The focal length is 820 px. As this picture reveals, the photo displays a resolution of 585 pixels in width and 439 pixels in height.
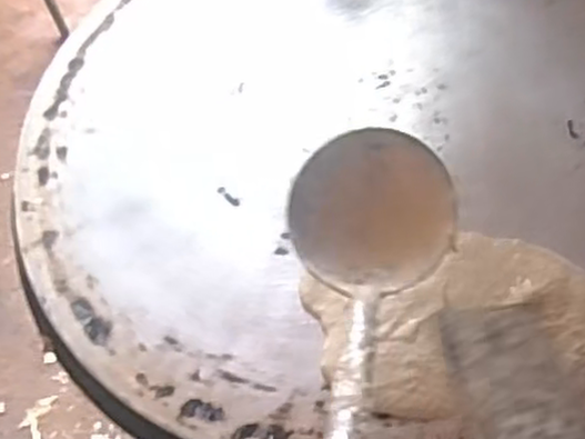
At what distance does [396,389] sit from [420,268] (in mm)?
109

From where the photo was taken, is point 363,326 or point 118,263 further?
point 118,263

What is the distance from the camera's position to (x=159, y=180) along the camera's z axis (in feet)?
2.36

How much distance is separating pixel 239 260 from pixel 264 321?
58mm

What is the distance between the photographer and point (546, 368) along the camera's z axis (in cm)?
56.9

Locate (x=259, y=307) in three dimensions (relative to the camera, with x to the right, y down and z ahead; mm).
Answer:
(-25, 69, 640)

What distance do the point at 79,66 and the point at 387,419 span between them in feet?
1.48

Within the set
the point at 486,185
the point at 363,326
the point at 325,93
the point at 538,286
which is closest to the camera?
the point at 363,326

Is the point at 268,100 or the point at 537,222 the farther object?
the point at 268,100

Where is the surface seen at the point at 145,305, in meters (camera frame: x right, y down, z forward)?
(-0.113, 0.068, 0.651)

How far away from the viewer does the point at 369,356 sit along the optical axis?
46.0 cm

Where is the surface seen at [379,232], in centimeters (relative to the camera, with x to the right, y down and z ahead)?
(5.8, 0.9, 54.0)

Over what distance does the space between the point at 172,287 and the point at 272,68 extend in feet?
0.78

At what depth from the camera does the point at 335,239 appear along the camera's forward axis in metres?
0.54

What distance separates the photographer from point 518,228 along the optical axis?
64.5 cm

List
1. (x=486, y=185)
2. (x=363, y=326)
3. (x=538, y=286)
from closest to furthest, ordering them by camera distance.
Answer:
(x=363, y=326), (x=538, y=286), (x=486, y=185)

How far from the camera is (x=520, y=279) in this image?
24.11 inches

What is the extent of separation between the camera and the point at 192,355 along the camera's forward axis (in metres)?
0.62

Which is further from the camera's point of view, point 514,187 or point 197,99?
point 197,99

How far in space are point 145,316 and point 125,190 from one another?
0.13 metres

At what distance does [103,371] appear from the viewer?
0.64m

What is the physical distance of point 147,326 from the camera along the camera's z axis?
642 mm

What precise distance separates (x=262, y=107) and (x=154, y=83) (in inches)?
4.22
